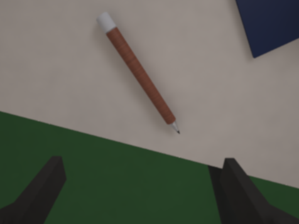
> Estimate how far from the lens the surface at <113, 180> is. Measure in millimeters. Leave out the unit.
1459
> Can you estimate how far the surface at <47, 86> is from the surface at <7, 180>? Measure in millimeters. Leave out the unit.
1904
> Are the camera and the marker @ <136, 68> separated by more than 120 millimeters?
yes
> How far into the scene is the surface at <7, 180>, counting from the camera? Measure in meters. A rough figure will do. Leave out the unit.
1.60
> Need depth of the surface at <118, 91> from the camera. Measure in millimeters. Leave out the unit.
204
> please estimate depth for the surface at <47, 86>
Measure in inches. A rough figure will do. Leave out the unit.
8
